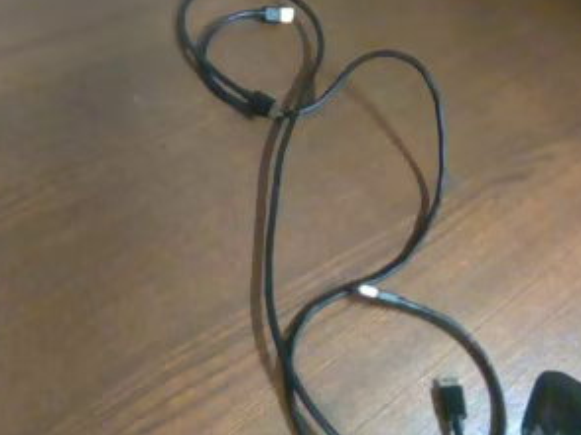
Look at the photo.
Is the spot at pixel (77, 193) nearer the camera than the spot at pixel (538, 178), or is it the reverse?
the spot at pixel (77, 193)

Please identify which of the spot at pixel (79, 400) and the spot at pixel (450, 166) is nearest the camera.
the spot at pixel (79, 400)

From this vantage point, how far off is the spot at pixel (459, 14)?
approximately 71.4cm

